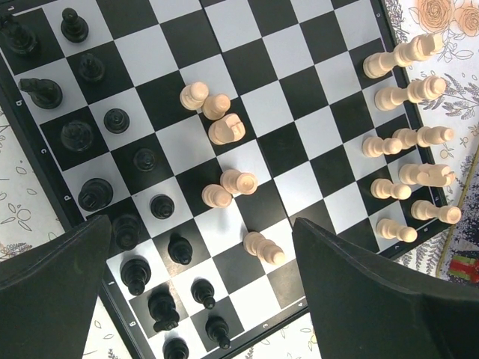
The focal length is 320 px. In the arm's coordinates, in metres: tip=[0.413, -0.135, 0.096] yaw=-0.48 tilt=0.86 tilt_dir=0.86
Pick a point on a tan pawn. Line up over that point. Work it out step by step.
Tan pawn: at (215, 196)
Spot straight below the gripper: (177, 206)
Gap right in the image ≈ 0.020 m
Gap up in the image ≈ 0.008 m
Image right, in the arm's axes = (cos(yaw), sin(yaw)) = (cos(-0.48), sin(-0.48)) = (0.887, -0.462)
Image up, in the arm's axes = (-sin(yaw), cos(yaw)) = (0.462, 0.887)
Move = gap right × image right + gap up × image up = 0.020 × (0.887, -0.462) + 0.008 × (0.462, 0.887) = (0.021, -0.002) m
Target = tip + move = (0.413, -0.135) + (0.021, -0.002) = (0.434, -0.137) m
Length of the move = √(0.021² + (-0.002)²) = 0.021 m
Lined up already (within 0.02 m)? 0.021 ≥ 0.02, so no
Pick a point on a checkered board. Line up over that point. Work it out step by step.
Checkered board: at (275, 51)
Spot straight below the gripper: (177, 206)
Gap right in the image ≈ 0.070 m
Gap up in the image ≈ 0.108 m
Image right, in the arm's axes = (cos(yaw), sin(yaw)) = (cos(-0.48), sin(-0.48)) = (0.887, -0.462)
Image up, in the arm's axes = (-sin(yaw), cos(yaw)) = (0.462, 0.887)
Move = gap right × image right + gap up × image up = 0.070 × (0.887, -0.462) + 0.108 × (0.462, 0.887) = (0.112, 0.063) m
Target = tip + move = (0.413, -0.135) + (0.112, 0.063) = (0.525, -0.072) m
Length of the move = √(0.112² + 0.063²) = 0.129 m
Lined up already (within 0.02 m)? 0.129 ≥ 0.02, so no
